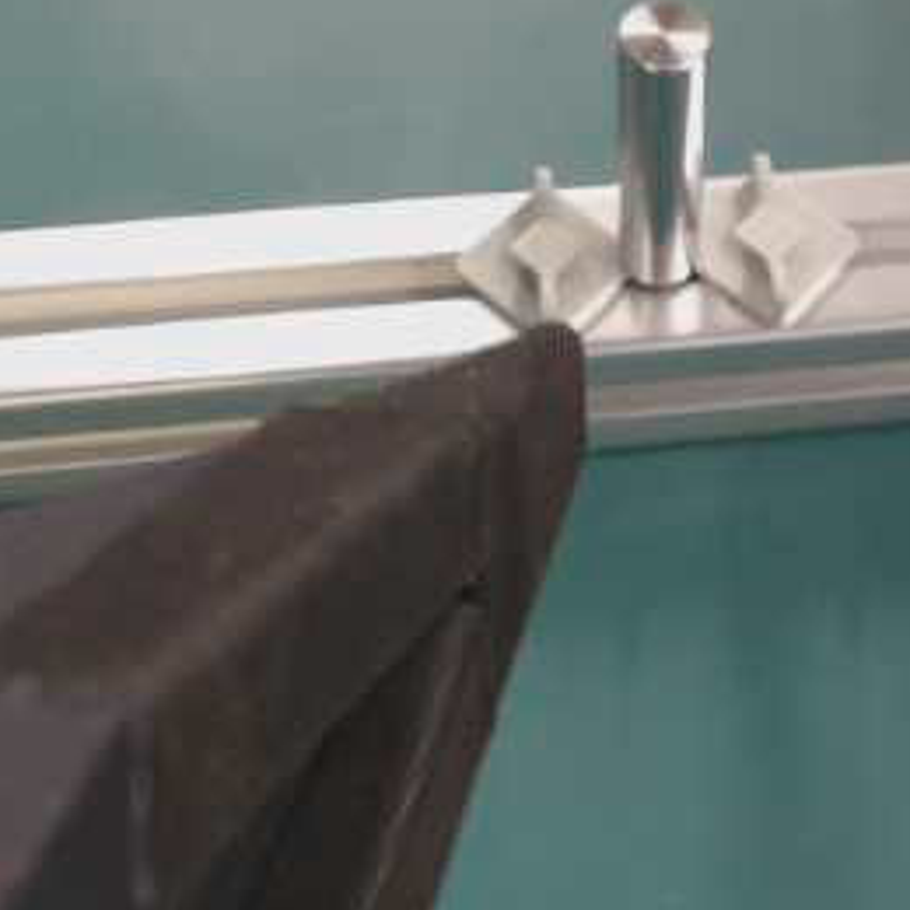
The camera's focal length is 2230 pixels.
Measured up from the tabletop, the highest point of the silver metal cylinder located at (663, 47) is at 8.2cm.
